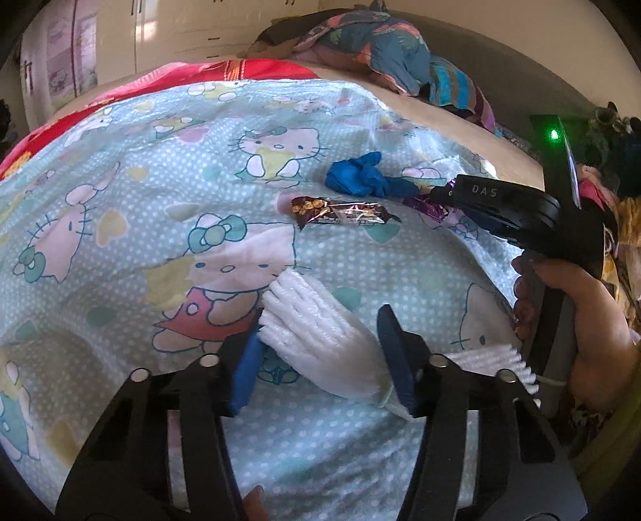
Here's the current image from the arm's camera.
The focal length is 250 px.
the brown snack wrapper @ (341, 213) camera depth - 17.7 cm.
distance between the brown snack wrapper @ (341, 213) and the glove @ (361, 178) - 5.5 cm.
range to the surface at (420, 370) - 7.1 cm.
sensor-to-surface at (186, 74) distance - 47.5 cm.
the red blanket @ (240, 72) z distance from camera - 43.7 cm.
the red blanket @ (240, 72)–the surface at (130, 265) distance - 53.4 cm.
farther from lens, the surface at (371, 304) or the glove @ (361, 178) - The glove @ (361, 178).
